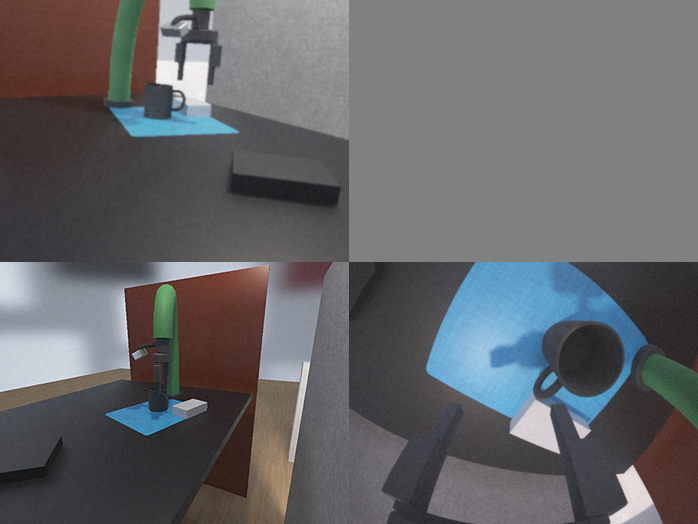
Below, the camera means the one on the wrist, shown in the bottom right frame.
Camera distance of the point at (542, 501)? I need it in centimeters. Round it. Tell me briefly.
I'd estimate 47 centimetres.
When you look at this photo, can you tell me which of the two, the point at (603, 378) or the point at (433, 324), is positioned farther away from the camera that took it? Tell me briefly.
It's the point at (433, 324).
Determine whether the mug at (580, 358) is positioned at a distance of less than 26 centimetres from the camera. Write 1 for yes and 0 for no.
1
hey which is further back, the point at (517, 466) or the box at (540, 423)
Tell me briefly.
The farther one is the point at (517, 466).
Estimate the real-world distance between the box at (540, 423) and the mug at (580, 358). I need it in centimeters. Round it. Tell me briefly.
Just about 12 centimetres.
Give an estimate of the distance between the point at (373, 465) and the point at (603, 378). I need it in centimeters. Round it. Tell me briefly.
It's about 75 centimetres.
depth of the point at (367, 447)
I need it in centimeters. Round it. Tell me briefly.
Around 35 centimetres.
